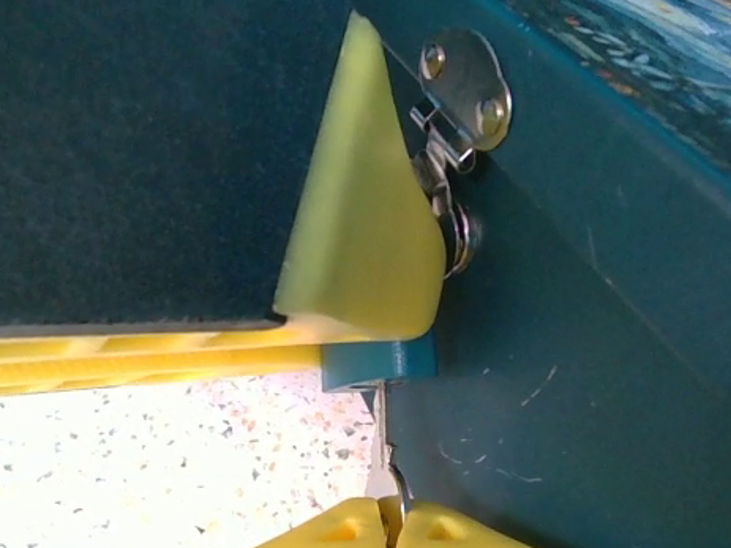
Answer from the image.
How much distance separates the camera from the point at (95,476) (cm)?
18.2 cm.
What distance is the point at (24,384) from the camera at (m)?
0.084 m.
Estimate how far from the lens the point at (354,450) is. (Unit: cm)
17.7 cm.
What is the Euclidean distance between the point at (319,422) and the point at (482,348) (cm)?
10.0 cm.
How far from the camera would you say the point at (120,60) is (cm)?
5.0 cm.
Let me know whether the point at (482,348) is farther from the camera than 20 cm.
Nope.
